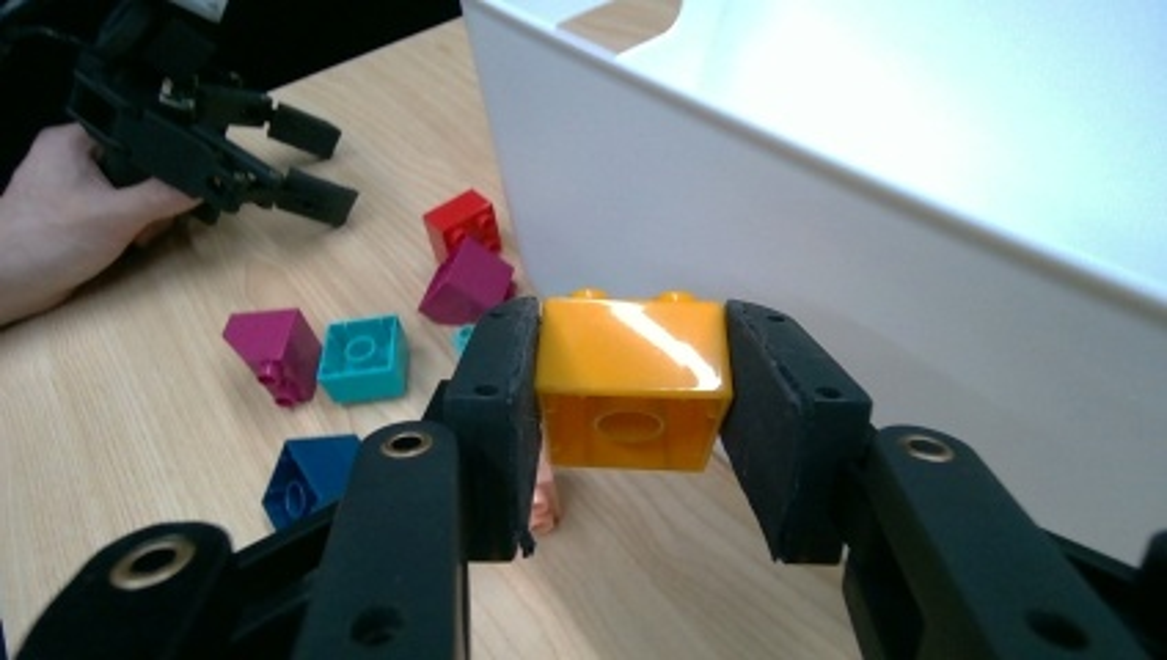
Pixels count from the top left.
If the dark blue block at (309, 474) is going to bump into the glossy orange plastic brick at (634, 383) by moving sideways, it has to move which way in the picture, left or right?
Right.

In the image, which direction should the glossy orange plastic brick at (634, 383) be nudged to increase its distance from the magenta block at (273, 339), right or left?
Right.

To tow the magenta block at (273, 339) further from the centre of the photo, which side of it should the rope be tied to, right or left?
Left.

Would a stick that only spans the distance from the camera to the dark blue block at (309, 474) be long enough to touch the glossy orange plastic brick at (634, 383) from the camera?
Yes.

